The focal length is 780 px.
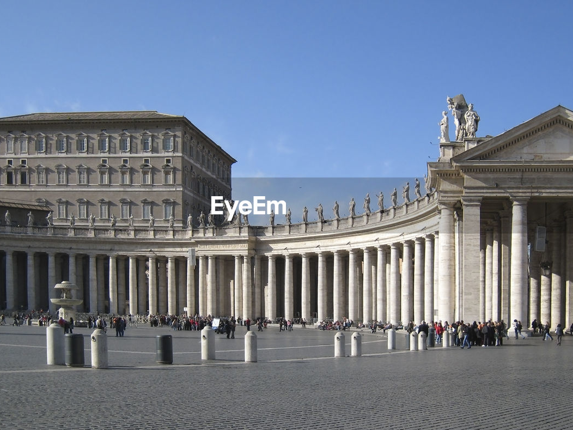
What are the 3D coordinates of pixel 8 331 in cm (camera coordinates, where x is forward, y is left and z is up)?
(5809, 2054, -857)

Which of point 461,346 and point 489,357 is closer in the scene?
point 489,357

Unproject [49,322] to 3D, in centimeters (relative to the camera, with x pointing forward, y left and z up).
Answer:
(7119, 2149, -972)

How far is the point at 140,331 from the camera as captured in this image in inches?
2596

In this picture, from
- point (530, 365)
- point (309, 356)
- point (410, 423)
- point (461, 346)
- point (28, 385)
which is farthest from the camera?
point (461, 346)

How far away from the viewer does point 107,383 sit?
22072 mm

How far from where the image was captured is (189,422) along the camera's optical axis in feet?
51.1

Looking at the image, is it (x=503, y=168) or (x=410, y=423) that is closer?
(x=410, y=423)

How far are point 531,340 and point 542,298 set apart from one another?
39.4 ft

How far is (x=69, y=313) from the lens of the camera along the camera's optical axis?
223 ft

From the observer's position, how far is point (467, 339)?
41.0 meters

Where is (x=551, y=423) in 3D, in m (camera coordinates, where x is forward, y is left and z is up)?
(15.80, -5.37, -4.22)

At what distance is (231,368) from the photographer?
27945mm

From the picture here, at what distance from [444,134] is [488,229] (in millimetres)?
9568

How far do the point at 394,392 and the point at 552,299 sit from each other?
39.0 metres

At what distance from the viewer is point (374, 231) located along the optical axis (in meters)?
74.5

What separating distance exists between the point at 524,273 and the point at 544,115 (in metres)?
9.62

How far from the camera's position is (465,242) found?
47.0 m

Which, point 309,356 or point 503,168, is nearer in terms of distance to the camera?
point 309,356

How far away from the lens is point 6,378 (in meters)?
23.1

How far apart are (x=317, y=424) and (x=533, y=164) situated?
34.9 meters

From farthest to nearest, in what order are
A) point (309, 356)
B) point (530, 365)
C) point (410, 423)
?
point (309, 356), point (530, 365), point (410, 423)

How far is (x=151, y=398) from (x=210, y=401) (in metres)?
1.62
